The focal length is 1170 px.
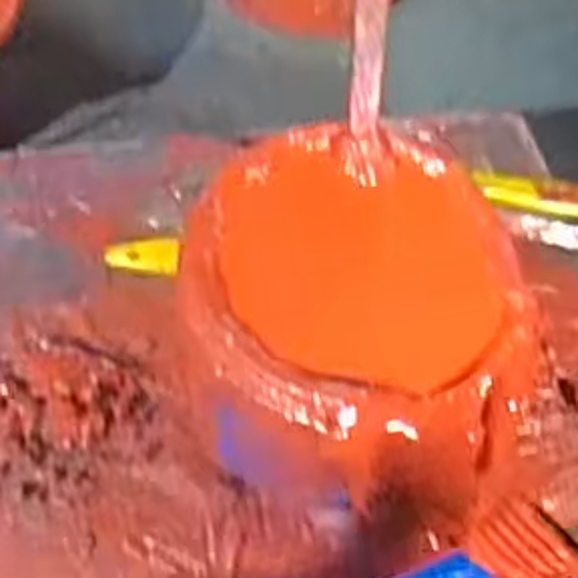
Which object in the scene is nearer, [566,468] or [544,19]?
[566,468]

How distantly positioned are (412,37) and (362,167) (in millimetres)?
538

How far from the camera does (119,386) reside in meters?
0.586

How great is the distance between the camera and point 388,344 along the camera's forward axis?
18.93 inches

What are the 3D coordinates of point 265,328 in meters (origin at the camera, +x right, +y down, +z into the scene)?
(-0.009, 0.016, 0.480)

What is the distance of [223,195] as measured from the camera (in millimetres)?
508

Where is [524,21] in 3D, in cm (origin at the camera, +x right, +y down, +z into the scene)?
(21.0, -23.8, 104.3)

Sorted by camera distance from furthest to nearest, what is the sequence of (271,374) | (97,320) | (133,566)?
(97,320)
(133,566)
(271,374)

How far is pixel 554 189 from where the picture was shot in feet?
2.230

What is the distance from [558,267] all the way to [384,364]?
0.222 meters

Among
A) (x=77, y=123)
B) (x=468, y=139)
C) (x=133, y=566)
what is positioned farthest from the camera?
(x=77, y=123)

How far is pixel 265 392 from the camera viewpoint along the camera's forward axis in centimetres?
46.2

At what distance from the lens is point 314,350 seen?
476 mm

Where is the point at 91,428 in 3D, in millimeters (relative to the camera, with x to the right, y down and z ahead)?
(-97, 69, 575)

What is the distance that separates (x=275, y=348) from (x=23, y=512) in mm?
168

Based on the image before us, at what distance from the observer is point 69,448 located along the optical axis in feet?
1.873

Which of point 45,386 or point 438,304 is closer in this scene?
point 438,304

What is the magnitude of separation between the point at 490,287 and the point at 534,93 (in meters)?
0.590

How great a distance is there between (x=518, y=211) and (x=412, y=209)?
17.8 cm

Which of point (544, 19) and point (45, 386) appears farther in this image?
point (544, 19)

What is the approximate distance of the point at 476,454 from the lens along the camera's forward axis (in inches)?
19.14

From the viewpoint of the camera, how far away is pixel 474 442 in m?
0.484
